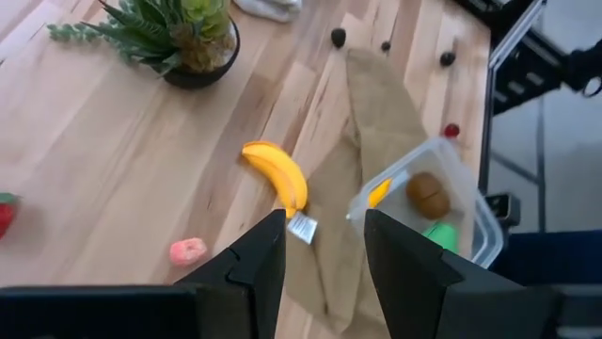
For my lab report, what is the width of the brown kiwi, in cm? ~6.5 cm
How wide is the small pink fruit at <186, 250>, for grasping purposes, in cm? ~2.4 cm
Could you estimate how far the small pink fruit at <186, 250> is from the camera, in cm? ~28.9 cm
